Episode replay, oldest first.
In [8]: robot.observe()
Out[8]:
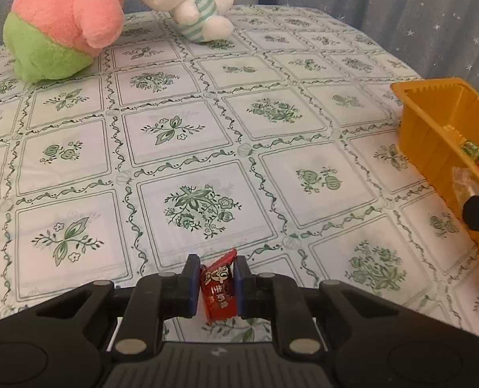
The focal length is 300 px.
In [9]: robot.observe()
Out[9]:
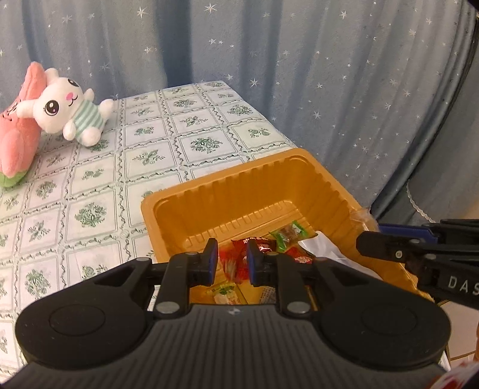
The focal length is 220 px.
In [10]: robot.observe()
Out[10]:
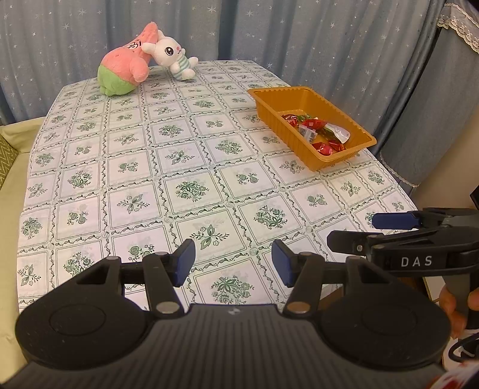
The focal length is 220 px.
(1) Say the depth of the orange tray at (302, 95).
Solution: 0.58m.
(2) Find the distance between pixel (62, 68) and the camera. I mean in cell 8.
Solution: 0.26m.
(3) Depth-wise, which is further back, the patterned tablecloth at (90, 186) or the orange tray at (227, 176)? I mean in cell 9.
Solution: The patterned tablecloth.
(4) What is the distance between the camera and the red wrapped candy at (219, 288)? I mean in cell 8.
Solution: 0.13m.
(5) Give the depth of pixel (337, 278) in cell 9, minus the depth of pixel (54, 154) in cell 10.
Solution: -0.30m.
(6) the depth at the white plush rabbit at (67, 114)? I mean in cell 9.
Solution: 0.30m.
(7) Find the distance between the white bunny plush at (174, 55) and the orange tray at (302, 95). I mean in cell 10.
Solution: 0.40m.
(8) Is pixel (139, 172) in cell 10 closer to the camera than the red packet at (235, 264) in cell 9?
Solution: No.
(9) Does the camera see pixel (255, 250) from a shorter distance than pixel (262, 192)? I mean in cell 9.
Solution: Yes.
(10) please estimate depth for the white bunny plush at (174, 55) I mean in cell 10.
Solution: 0.56m.
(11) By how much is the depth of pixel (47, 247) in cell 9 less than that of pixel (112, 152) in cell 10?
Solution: 0.18m.
